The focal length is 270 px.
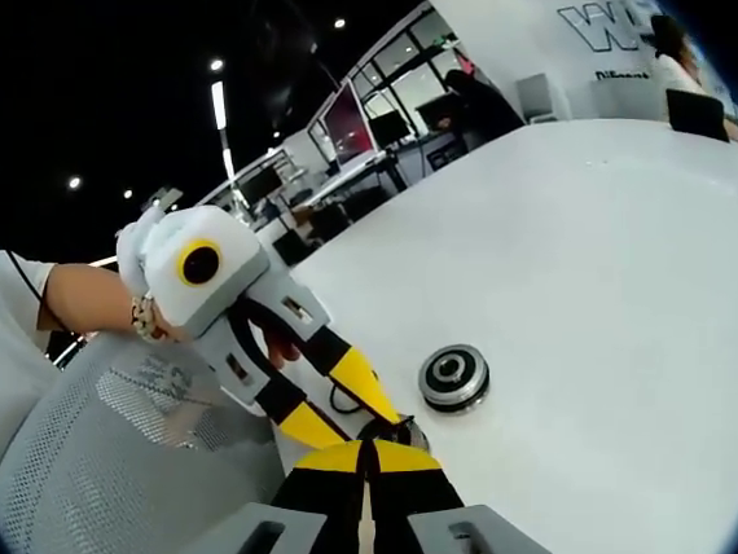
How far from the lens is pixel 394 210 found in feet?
1.90

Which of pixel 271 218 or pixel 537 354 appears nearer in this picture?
pixel 537 354

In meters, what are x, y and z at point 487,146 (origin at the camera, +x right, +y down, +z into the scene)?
(0.373, -0.423, 0.746)

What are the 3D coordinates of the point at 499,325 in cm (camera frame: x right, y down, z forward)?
(9.3, 3.3, 17.9)

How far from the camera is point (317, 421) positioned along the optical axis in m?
0.12

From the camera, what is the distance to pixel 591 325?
0.435 feet

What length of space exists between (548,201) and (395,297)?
23.7cm

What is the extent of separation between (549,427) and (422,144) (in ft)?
7.05

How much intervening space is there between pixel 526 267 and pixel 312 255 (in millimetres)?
469

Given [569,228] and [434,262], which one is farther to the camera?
[434,262]

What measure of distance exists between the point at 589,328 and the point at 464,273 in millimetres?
137

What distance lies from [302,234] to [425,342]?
3.85 m

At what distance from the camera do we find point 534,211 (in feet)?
0.93

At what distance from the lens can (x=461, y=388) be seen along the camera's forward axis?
134mm

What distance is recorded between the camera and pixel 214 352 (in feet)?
0.48

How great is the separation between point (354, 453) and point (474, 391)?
8.1 centimetres

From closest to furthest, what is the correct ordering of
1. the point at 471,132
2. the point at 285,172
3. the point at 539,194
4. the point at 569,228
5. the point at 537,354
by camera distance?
1. the point at 537,354
2. the point at 569,228
3. the point at 539,194
4. the point at 471,132
5. the point at 285,172

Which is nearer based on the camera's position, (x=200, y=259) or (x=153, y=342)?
(x=200, y=259)

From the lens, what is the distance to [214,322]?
0.15 m

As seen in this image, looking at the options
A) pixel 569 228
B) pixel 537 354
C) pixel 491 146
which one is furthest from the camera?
pixel 491 146

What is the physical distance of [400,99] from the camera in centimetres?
344.6

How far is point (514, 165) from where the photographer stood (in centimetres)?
47.1

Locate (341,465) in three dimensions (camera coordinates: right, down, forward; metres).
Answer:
(-0.009, 0.061, 0.073)
